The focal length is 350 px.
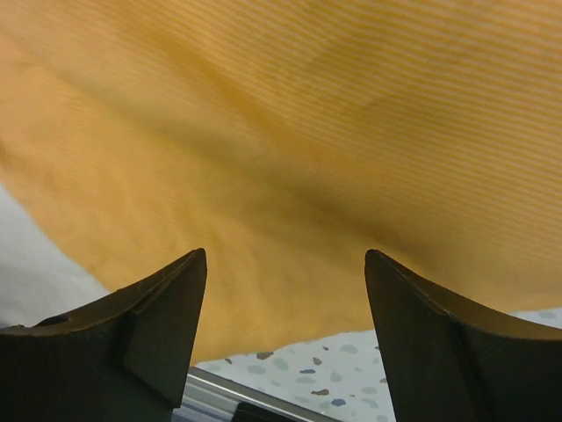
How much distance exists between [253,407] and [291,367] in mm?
90

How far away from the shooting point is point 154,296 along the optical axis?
9.4 centimetres

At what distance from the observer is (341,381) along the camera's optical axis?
339 millimetres

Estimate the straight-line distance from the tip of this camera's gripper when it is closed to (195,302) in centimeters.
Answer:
4.1

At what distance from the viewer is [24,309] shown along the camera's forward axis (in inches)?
15.26

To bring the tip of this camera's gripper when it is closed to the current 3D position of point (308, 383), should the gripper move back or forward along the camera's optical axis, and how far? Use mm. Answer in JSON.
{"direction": "forward", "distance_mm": 202}

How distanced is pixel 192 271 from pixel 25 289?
0.352 meters

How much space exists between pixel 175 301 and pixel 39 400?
0.181 feet

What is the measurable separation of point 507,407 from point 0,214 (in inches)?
15.86

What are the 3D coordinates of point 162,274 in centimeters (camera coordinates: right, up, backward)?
(-4.1, -1.9, -11.2)

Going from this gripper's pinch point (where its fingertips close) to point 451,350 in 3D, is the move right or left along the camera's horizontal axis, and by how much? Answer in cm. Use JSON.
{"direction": "right", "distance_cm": 3.6}

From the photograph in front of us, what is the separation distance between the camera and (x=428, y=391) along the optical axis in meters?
0.085

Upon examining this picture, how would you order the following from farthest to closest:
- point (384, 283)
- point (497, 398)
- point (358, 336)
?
point (358, 336) → point (384, 283) → point (497, 398)

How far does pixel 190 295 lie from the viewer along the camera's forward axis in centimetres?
12.6

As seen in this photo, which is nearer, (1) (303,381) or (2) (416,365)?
(2) (416,365)

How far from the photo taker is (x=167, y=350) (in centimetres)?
10.3

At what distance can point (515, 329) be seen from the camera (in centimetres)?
6.6

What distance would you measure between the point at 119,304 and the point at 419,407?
8.2 cm

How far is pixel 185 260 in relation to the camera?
0.128 m

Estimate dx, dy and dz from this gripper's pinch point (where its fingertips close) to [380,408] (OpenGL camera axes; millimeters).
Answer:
(95, -177, -198)

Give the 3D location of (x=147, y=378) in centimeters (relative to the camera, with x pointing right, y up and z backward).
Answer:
(-3.7, -4.2, -8.9)

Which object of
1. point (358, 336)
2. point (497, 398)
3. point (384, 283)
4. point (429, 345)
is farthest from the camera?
point (358, 336)

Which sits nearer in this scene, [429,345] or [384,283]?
[429,345]

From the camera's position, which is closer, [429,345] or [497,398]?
[497,398]

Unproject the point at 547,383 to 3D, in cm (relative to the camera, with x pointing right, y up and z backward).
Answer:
(3.8, -2.5, -5.0)

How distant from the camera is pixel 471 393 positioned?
66 mm

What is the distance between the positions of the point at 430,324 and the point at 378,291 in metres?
0.047
